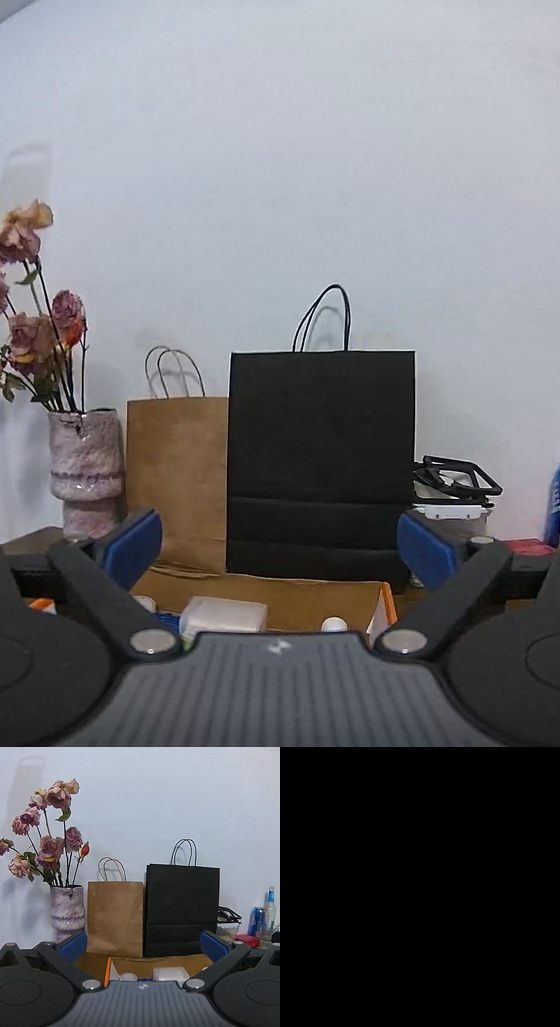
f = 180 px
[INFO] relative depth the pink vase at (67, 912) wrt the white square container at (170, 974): 0.15m
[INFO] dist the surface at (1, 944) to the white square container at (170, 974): 0.84m
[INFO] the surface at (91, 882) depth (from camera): 0.65m
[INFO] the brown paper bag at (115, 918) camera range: 0.62m
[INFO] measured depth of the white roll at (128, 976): 0.42m
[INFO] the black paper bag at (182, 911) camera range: 0.58m
